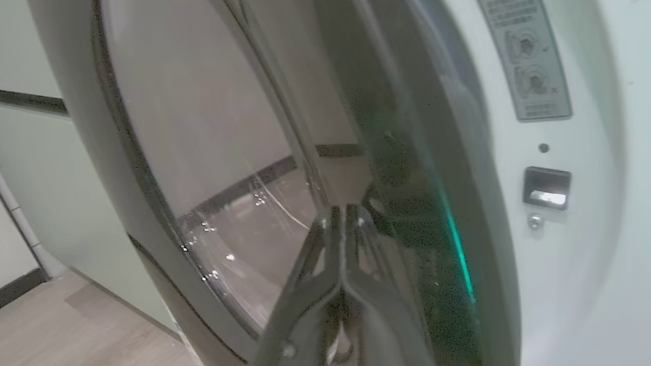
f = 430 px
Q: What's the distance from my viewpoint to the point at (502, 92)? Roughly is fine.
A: 9 inches
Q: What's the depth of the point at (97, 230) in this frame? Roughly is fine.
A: 29 inches
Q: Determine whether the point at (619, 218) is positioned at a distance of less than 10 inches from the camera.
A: yep
